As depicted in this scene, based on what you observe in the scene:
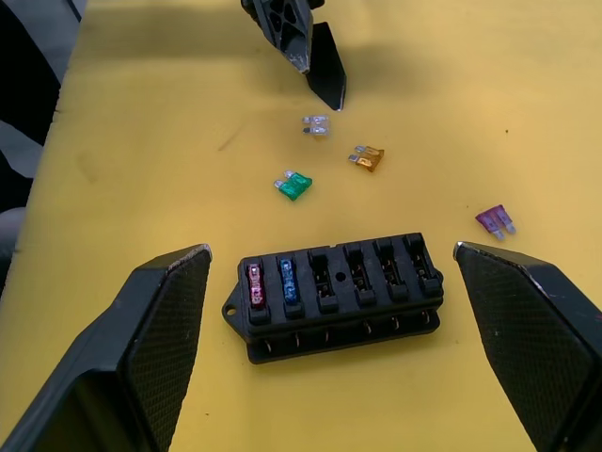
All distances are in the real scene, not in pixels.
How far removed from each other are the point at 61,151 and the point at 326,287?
0.194 m

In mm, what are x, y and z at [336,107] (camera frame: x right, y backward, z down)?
(28, -269, -86)

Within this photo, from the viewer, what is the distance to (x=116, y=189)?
0.223m

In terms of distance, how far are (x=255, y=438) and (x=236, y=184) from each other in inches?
5.47

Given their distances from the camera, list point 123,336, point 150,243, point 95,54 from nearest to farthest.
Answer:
1. point 123,336
2. point 150,243
3. point 95,54

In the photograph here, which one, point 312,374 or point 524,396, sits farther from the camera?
point 312,374

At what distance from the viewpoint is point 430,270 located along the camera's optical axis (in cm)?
17.2

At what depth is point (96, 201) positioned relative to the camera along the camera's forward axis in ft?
0.713

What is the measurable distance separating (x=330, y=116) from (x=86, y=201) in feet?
0.558

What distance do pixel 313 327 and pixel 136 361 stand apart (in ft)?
0.368

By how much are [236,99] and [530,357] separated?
248 millimetres

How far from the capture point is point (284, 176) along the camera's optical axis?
234 millimetres

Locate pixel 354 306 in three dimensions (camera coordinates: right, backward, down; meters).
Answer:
(0.025, -0.164, 0.036)

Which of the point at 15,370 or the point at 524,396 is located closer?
the point at 524,396

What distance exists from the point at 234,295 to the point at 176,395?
108mm

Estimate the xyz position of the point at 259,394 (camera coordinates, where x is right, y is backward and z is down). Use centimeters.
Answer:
(-1.7, -16.6, 7.6)

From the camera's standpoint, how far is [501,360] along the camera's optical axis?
3.27 inches

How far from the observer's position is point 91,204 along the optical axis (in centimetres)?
21.6

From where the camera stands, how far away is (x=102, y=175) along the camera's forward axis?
22.8cm

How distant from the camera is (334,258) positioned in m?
0.177

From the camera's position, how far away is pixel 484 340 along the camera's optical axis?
0.301 feet

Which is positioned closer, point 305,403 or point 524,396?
point 524,396

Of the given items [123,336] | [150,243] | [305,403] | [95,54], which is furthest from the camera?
[95,54]
